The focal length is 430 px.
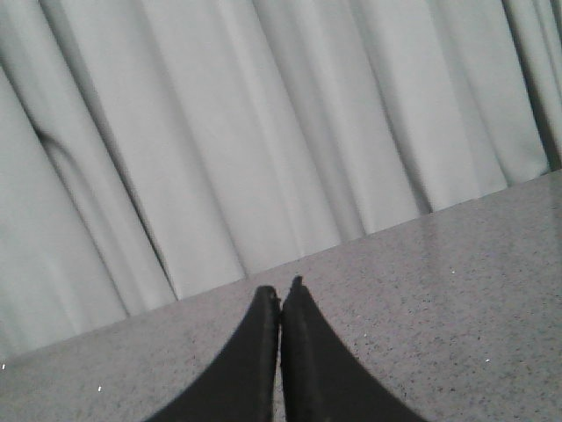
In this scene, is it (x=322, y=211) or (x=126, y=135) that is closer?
(x=126, y=135)

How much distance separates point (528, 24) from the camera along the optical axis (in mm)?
682

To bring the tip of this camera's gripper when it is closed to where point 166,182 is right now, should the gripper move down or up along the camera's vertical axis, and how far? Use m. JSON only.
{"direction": "up", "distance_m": 0.048}

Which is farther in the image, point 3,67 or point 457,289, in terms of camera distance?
point 3,67

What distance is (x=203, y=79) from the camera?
614 mm

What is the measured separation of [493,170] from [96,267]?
0.61 m

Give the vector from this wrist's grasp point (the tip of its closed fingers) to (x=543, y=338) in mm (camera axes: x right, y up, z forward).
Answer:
(205, -80, 225)

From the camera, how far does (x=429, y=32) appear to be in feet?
2.04

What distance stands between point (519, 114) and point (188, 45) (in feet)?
1.76

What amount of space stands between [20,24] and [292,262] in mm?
470

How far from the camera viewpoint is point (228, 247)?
63.6 centimetres

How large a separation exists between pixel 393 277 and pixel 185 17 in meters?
0.44

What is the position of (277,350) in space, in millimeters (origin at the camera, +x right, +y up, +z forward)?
(-1, -32, 89)

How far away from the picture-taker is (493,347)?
34.7 cm

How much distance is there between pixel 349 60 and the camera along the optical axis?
61.6 cm

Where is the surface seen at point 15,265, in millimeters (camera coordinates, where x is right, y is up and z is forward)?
(-354, -96, 581)

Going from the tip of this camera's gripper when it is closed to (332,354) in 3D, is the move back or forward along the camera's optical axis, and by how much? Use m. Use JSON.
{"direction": "back", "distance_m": 0.036}

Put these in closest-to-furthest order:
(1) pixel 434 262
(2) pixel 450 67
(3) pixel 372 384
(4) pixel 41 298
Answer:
(3) pixel 372 384, (1) pixel 434 262, (4) pixel 41 298, (2) pixel 450 67

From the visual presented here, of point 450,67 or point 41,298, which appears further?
point 450,67

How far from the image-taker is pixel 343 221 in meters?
0.68

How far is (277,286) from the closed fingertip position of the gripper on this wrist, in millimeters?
469

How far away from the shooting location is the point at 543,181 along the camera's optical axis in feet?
2.21

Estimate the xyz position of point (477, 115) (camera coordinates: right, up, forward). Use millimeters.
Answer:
(298, 119, 666)

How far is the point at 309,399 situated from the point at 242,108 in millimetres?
564

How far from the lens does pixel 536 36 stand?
68.5cm

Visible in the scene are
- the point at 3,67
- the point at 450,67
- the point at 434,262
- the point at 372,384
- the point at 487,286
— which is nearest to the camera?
the point at 372,384

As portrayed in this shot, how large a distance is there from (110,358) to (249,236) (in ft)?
0.80
